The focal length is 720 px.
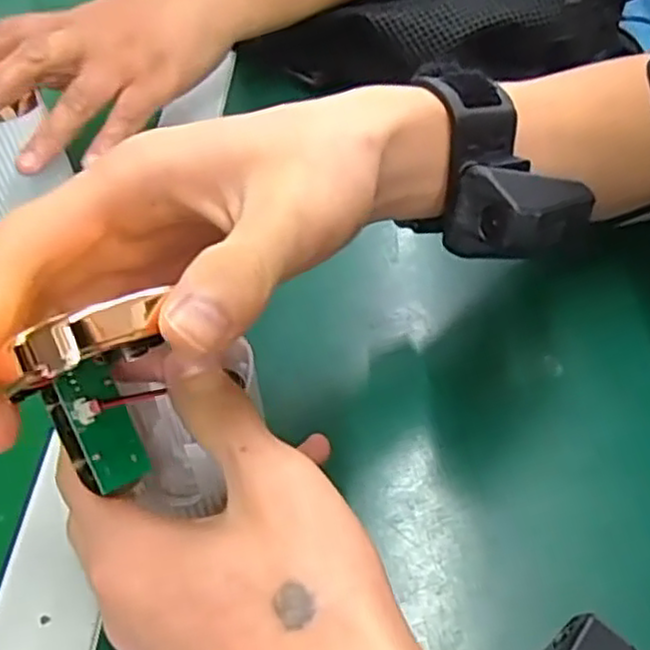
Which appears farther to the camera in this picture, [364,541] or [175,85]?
[175,85]

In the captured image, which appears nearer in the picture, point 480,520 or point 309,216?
point 309,216

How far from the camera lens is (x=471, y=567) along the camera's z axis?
26.8 cm

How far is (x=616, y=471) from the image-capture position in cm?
29.1

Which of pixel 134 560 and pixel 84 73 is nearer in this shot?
pixel 134 560

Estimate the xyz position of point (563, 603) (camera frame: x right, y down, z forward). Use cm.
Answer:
(8.9, 10.3, 25.7)

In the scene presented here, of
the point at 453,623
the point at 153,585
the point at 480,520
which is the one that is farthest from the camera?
the point at 480,520

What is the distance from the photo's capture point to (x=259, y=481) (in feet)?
0.678

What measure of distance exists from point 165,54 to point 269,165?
0.226 meters

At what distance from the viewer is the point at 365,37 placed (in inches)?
17.84

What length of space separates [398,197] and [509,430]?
115mm

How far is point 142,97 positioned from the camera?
405mm

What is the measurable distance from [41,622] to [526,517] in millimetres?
187

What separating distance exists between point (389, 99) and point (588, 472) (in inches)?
6.70

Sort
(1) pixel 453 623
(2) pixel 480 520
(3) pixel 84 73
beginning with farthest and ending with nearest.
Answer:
(3) pixel 84 73
(2) pixel 480 520
(1) pixel 453 623

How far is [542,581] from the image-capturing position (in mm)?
263

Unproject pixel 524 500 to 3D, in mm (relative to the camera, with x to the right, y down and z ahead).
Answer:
(81, 71, 284)

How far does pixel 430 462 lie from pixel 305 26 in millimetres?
305

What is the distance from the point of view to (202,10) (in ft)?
1.387

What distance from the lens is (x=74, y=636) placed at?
0.849 feet

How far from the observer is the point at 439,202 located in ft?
0.958

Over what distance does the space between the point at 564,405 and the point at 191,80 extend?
27.5 centimetres

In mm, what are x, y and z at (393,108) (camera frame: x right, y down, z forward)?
(25, -78, 263)
